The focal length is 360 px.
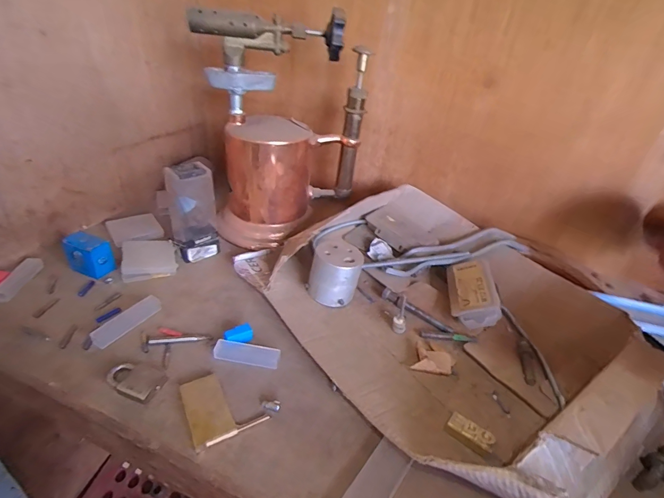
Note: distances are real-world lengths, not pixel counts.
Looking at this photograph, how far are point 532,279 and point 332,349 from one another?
10.04 inches

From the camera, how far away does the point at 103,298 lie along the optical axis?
0.357 meters

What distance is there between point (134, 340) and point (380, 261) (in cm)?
26.1

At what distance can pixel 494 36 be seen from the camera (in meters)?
0.409

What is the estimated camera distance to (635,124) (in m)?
0.396

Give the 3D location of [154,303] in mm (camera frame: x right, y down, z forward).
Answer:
(-167, 52, 343)

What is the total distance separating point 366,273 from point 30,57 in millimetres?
391

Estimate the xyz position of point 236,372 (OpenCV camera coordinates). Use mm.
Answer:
(-80, 103, 304)

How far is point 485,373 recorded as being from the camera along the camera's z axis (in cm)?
31.7

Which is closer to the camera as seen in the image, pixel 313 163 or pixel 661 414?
pixel 661 414

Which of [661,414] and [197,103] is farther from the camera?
[197,103]

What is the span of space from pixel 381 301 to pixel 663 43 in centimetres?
37.5

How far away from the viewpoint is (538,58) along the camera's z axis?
1.320ft

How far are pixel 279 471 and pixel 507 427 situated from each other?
0.175 metres

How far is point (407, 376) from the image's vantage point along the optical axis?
1.024 feet

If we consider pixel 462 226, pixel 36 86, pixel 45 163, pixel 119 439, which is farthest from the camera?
pixel 462 226

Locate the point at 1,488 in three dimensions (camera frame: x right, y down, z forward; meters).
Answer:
(-1.296, 0.940, 1.433)

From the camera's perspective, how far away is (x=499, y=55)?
41.7 cm

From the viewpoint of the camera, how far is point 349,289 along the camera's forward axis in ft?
1.182

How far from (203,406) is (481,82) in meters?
0.450

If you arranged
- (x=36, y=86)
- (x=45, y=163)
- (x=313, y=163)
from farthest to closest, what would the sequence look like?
(x=313, y=163) → (x=45, y=163) → (x=36, y=86)

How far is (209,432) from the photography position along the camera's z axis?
0.833 ft

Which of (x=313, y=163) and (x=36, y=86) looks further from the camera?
(x=313, y=163)
